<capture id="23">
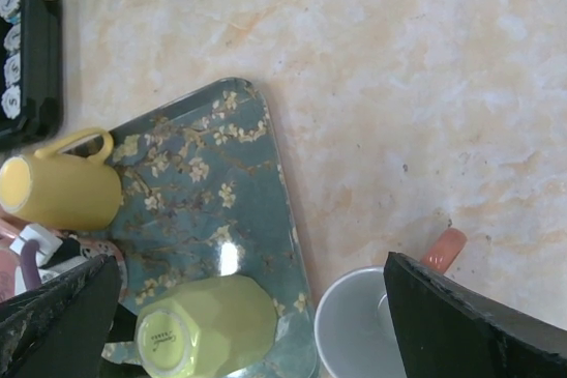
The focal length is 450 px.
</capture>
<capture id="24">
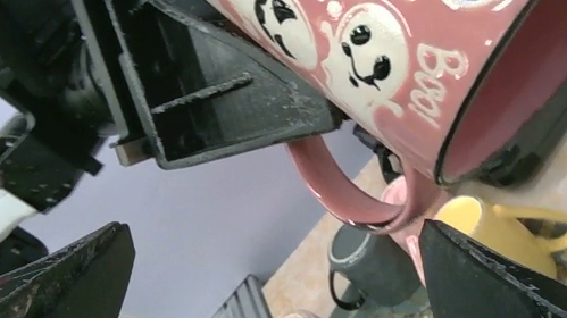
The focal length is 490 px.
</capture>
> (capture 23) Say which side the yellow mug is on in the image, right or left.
left
